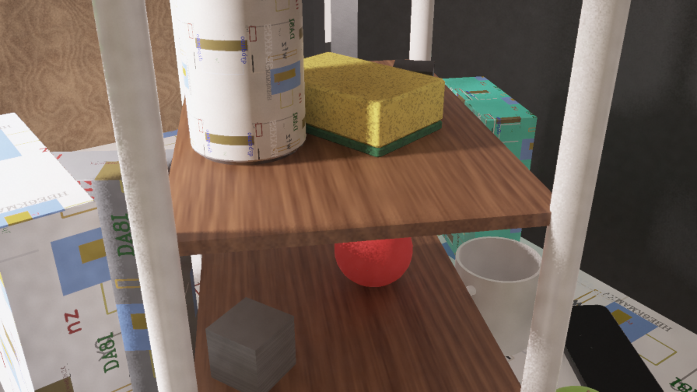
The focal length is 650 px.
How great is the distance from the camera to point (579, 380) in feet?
2.12

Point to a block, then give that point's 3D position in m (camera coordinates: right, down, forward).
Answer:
[251,346], at (-0.060, 0.093, 0.404)

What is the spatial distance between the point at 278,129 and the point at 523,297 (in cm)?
36.5

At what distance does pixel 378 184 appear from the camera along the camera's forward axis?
1.232 feet

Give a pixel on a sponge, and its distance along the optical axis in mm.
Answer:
[369, 103], 398 mm

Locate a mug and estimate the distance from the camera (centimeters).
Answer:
(502, 297), 64.6 centimeters

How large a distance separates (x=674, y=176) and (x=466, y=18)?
0.45 metres

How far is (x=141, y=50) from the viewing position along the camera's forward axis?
0.878ft

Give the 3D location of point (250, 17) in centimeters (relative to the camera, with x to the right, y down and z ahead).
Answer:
(-5.3, -9.8, 35.7)

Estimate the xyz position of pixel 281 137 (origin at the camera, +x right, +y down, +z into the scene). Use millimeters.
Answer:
(-40, -36, 396)

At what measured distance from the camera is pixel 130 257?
559mm

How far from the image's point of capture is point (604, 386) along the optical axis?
0.63 m

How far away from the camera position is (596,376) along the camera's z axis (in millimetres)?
643

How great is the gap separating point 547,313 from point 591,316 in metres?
0.40

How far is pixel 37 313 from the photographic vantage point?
35.1 cm

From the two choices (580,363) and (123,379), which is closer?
(123,379)

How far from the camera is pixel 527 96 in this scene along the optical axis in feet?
3.55

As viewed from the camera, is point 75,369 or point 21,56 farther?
point 21,56

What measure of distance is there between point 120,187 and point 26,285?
19.6 cm

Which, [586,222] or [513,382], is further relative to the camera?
[513,382]
